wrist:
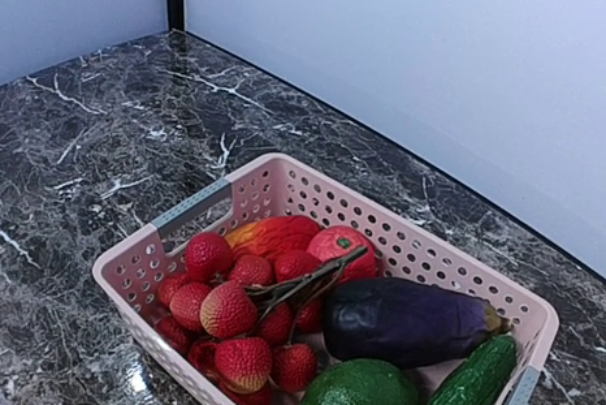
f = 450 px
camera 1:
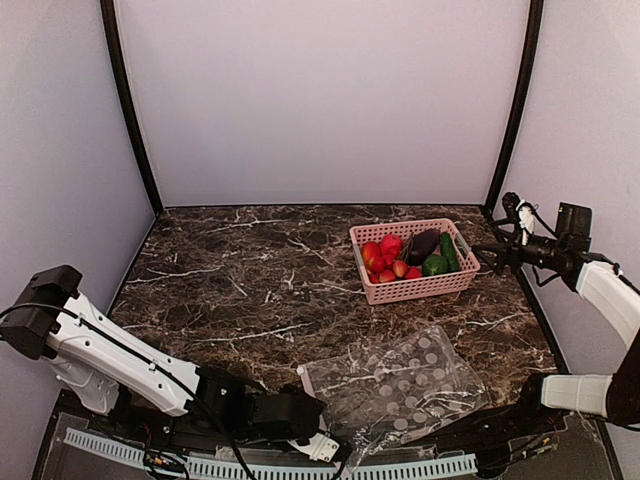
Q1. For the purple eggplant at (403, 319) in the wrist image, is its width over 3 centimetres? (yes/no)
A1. yes

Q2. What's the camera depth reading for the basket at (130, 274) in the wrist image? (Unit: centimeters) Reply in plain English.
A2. About 32.1 centimetres.

